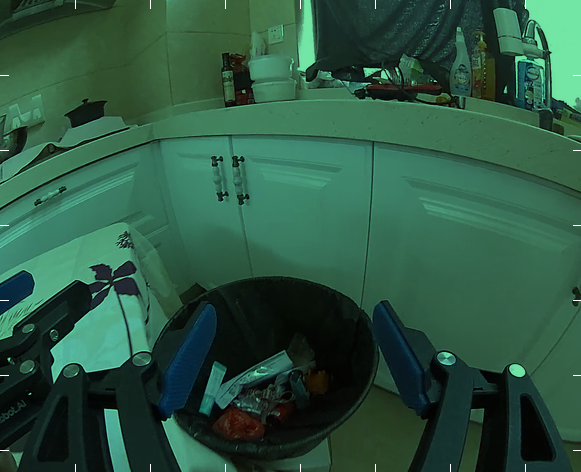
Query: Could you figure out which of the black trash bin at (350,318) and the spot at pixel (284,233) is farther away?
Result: The spot at pixel (284,233).
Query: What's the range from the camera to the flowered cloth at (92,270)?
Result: 12.6 inches.
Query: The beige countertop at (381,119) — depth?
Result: 13.0 inches.
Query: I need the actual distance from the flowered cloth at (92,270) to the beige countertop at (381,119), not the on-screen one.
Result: 18.8 inches.
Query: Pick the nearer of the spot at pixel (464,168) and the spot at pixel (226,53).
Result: The spot at pixel (464,168).
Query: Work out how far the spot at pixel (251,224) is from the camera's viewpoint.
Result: 26.0 inches.
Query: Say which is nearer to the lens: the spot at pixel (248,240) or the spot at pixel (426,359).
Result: The spot at pixel (426,359).
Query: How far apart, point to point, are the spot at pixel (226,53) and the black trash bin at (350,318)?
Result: 40.5 inches.
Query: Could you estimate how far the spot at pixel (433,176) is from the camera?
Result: 13.4 inches.
